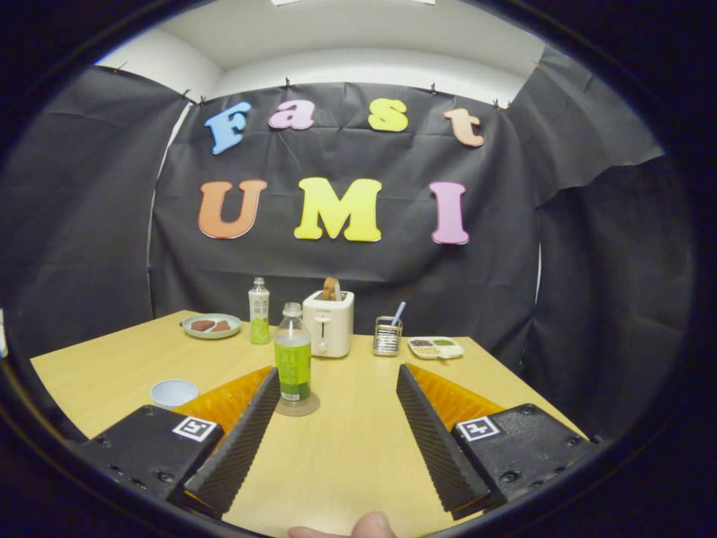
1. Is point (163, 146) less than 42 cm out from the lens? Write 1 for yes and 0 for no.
0
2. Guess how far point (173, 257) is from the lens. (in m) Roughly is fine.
Around 0.86 m
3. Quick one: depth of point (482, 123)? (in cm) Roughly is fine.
Around 87 cm
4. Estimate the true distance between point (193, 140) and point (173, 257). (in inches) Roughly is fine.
Around 29 in
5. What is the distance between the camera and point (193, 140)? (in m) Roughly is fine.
Around 0.87 m
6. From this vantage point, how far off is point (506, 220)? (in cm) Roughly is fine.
Around 87 cm
